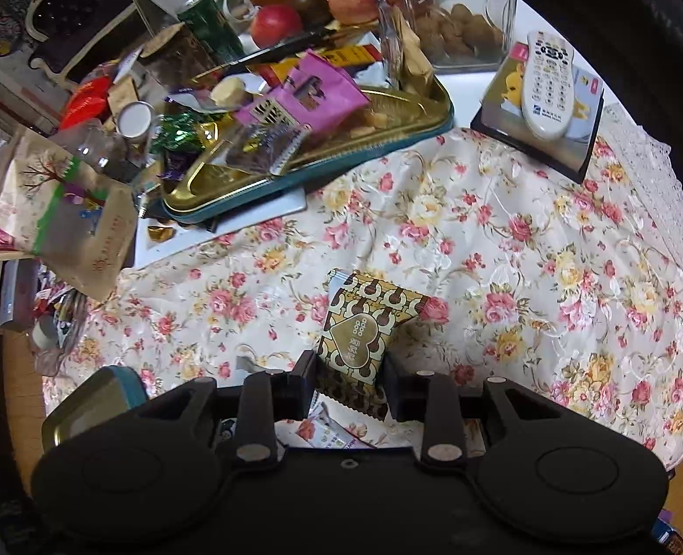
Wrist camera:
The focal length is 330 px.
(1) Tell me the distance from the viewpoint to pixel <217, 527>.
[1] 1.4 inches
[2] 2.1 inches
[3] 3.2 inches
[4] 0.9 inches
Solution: 1
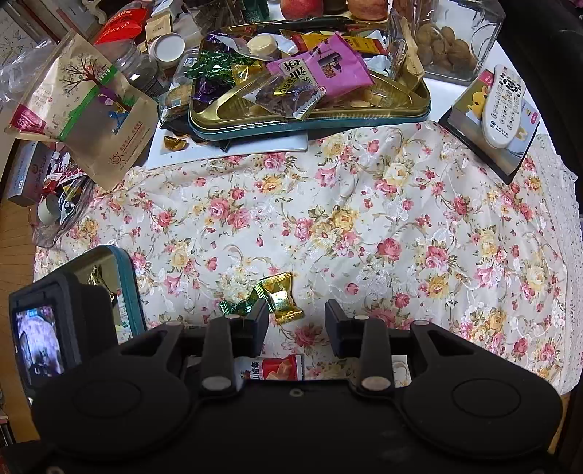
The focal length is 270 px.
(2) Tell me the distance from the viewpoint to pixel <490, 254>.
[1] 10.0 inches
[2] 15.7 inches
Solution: 1
